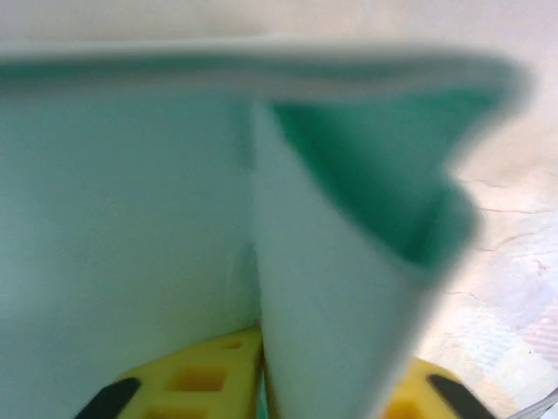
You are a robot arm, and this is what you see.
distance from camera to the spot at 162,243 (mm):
62
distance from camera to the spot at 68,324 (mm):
63
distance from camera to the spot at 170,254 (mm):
64
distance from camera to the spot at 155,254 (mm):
62
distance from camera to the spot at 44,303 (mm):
59
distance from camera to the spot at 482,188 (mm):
95
